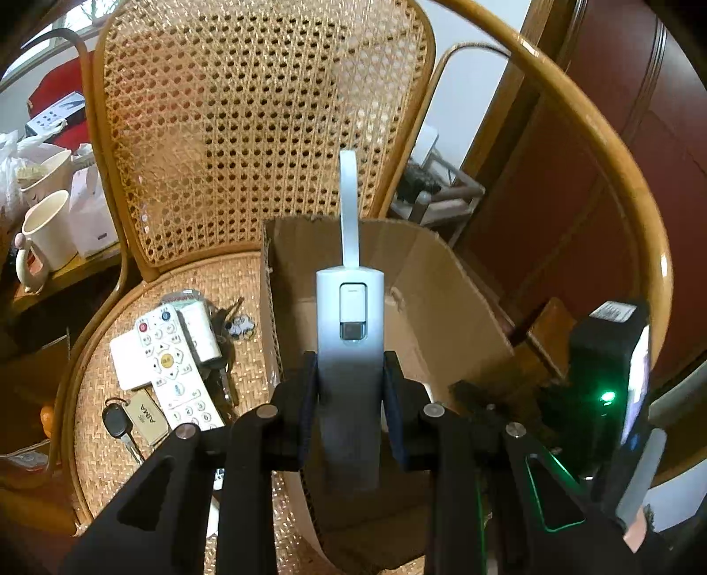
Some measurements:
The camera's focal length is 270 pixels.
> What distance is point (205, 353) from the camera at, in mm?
Looks like 192 millimeters.
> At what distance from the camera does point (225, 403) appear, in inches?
Maybe 8.1 inches.
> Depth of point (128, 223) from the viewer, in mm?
Approximately 220 millimeters.
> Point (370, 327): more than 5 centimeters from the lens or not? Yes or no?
Yes
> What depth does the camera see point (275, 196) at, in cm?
It's 29.7 centimeters away.
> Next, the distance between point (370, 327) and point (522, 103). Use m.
Around 0.958 meters, point to point.
